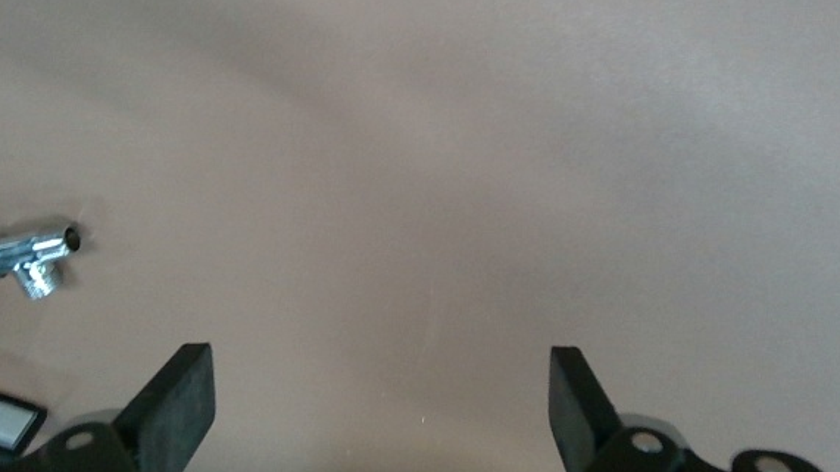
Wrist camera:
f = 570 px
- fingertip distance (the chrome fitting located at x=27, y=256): 0.251 m
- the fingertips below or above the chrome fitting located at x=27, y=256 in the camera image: below
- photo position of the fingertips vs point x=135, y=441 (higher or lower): higher
